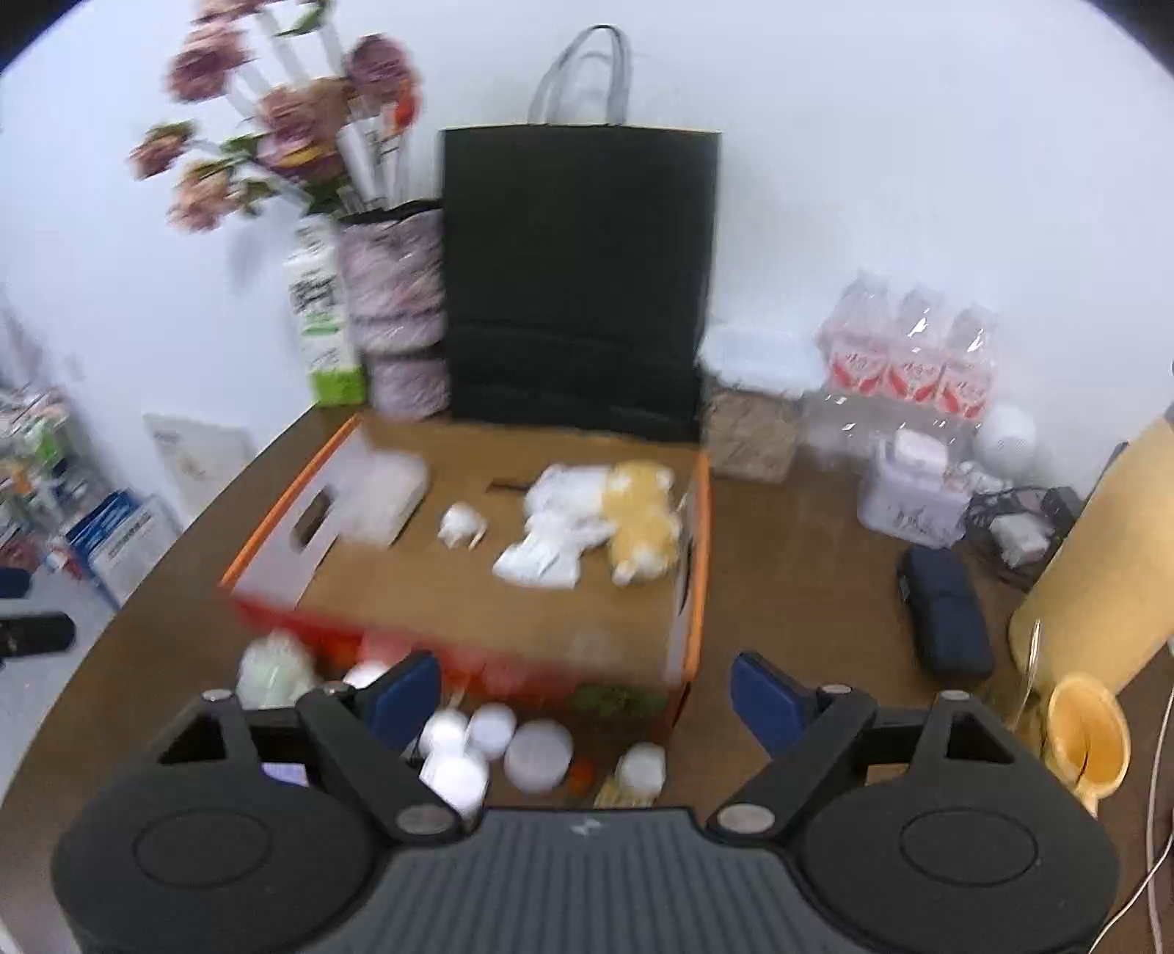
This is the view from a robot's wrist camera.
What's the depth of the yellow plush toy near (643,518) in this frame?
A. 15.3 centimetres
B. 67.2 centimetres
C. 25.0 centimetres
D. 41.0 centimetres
D
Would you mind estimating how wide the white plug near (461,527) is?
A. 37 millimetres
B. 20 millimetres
A
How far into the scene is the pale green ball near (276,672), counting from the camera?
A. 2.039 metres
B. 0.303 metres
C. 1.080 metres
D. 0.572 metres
B
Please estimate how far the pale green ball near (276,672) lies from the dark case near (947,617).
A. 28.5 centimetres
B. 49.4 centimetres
B
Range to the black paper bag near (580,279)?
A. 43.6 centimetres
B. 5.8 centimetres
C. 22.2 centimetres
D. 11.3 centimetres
A
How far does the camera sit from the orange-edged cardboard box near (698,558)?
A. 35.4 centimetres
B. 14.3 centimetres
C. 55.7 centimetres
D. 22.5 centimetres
A
